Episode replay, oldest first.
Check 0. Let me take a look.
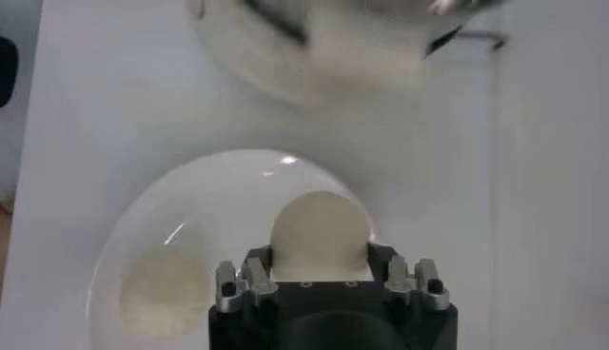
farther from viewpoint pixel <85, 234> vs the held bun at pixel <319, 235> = pixel <85, 234>
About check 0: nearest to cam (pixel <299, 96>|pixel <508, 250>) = pixel <299, 96>
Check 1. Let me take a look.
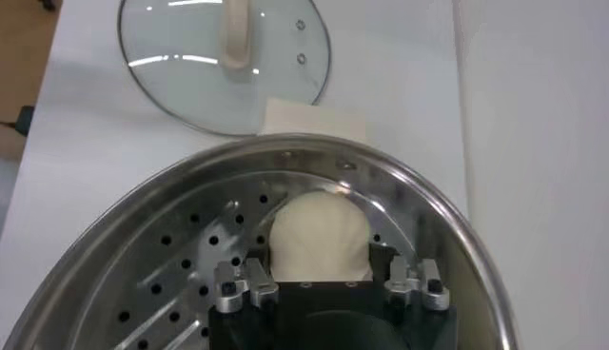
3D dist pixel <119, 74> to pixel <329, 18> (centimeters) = 31.5
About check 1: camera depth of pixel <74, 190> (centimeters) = 34.6
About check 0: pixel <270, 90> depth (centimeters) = 34.8
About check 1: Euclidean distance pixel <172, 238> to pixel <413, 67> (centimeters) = 46.3
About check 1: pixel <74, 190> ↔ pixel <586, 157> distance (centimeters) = 65.8
